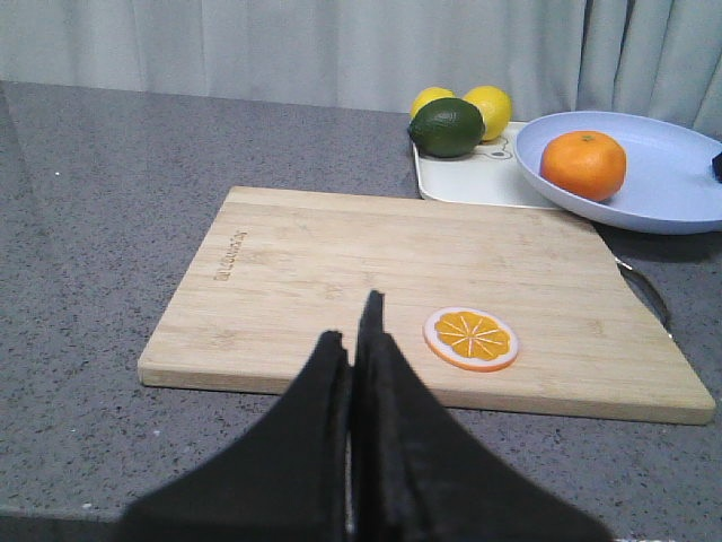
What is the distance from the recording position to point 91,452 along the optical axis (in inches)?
10.93

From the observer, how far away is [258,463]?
0.069 m

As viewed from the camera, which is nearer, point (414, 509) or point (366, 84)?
point (414, 509)

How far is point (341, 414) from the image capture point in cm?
9.8

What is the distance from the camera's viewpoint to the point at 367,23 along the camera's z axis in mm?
736

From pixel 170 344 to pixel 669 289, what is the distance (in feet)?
1.240

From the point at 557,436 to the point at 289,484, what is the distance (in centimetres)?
28.1

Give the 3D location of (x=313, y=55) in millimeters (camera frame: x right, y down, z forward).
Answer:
(-67, -259, 759)

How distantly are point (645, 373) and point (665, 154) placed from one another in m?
0.418

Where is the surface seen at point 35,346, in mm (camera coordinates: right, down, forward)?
(-198, 61, 339)

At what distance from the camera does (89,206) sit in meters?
0.494

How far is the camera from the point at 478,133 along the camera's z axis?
2.064 feet

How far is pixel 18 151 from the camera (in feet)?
1.918

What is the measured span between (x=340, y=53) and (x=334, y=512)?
751 mm

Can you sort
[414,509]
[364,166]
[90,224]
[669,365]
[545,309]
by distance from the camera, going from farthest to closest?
[364,166] > [90,224] > [545,309] > [669,365] > [414,509]

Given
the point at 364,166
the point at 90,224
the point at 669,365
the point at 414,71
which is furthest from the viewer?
the point at 414,71

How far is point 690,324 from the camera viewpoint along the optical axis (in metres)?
0.406

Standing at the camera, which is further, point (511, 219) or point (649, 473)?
point (511, 219)

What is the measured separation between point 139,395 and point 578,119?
564 millimetres

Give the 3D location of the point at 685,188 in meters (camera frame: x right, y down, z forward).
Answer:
(0.347, -0.062, 0.599)

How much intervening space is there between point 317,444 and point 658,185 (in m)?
0.636

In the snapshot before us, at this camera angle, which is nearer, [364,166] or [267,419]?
[267,419]

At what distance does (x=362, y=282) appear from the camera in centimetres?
39.3
